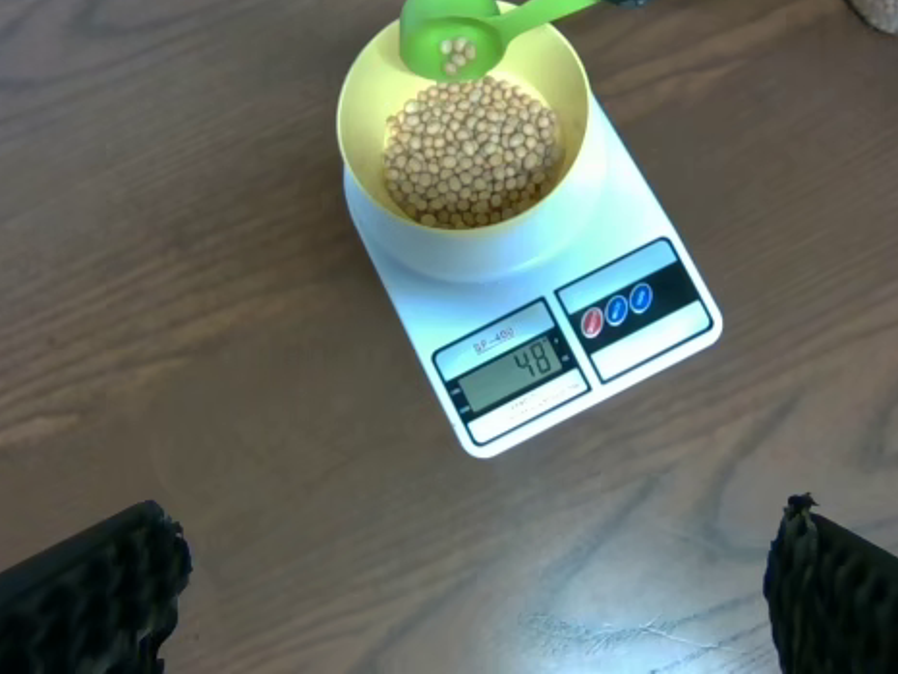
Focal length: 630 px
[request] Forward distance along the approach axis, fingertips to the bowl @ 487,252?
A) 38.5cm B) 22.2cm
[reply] B
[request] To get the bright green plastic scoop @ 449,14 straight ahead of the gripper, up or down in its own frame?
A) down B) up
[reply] B
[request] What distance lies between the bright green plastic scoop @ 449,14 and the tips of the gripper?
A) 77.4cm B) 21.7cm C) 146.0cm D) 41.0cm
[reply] B
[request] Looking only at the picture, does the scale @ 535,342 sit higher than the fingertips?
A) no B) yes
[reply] B
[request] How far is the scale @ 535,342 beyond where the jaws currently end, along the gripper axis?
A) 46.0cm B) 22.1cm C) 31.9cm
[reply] B
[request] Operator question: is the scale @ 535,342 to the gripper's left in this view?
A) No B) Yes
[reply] A
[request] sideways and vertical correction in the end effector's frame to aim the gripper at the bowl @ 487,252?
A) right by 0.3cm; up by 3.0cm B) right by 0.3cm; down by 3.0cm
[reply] B
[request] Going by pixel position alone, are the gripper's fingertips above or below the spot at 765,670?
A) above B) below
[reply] A
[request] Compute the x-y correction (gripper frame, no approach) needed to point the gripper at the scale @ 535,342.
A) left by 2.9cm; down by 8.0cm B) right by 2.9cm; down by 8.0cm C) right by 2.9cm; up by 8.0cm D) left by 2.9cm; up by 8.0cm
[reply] B
